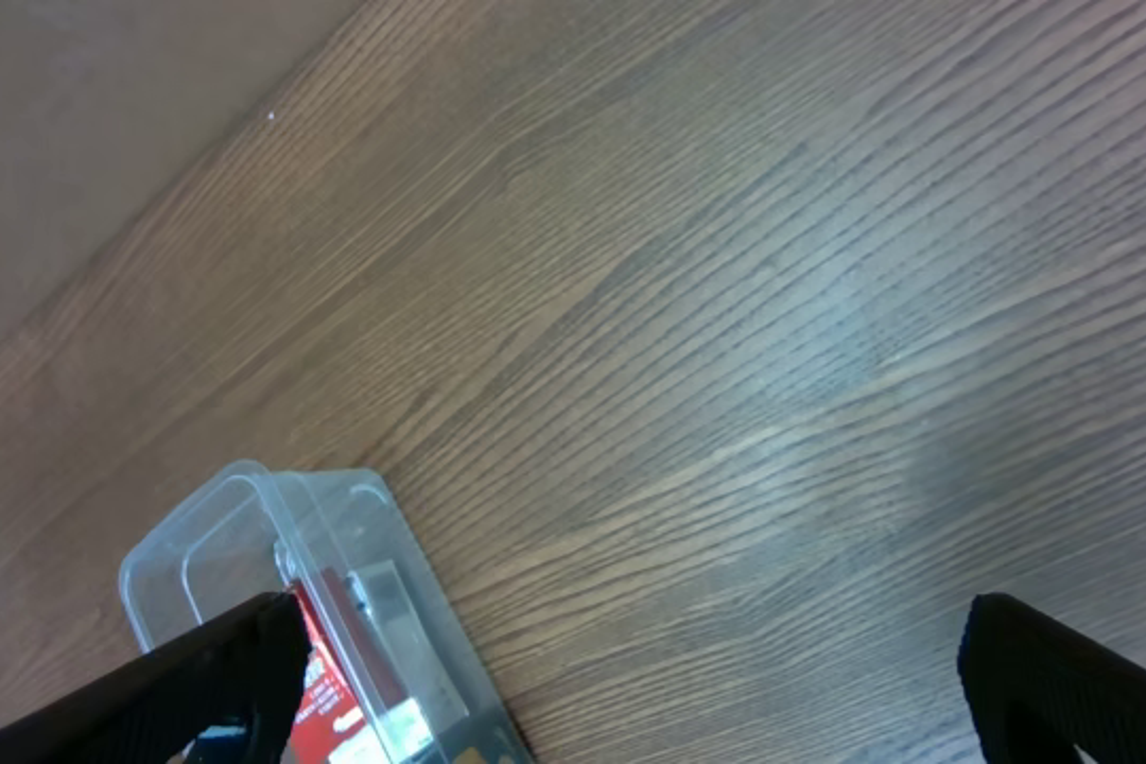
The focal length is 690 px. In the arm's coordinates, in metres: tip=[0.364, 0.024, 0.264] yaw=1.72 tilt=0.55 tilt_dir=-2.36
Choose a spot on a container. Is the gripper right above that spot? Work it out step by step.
Container: pixel (302, 531)
Where the gripper would land: (811, 453)
Offset right in the picture ≈ -0.253 m
Offset up in the picture ≈ -0.046 m
Picture right, in the arm's axes = (cos(yaw), sin(yaw)) = (cos(1.72), sin(1.72)) = (-0.149, 0.989)
Picture up, in the arm's axes = (-sin(yaw), cos(yaw)) = (-0.989, -0.149)
Move = offset right × picture right + offset up × picture up = -0.253 × (-0.149, 0.989) + (-0.046) × (-0.989, -0.149) = (0.083, -0.243) m
Goal = tip + move = (0.364, 0.024) + (0.083, -0.243) = (0.447, -0.219) m
Length of the move = √(0.083² + (-0.243)²) = 0.257 m
Lined up (within 0.02 m)? 0.257 ≥ 0.02, so no
